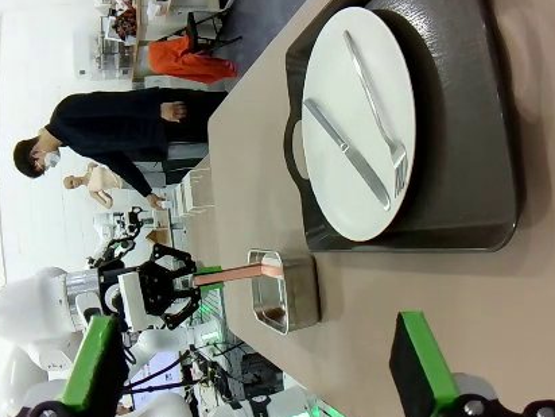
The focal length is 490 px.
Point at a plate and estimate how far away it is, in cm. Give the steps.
Pixel: (348, 201)
Endpoints: (358, 7), (358, 240)
Size in the image = 240 - 7 = 233 px
Physical size ≈ 25.6 cm
Distance = focal length × physical size / size in the image = 490 × 25.6 / 233 = 53.8 cm
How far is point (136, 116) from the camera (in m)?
2.326
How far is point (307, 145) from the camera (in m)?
0.654
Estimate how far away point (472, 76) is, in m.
0.369
